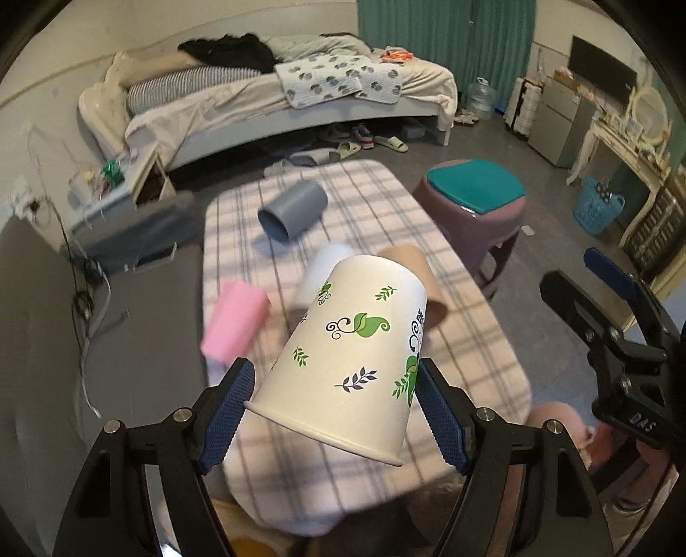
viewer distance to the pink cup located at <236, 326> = 285 mm
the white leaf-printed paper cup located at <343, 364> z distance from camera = 91 mm
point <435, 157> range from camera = 1455 mm
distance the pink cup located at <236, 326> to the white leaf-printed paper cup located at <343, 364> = 225 mm
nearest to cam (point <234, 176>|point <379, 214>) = point <379, 214>
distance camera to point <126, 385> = 479 mm
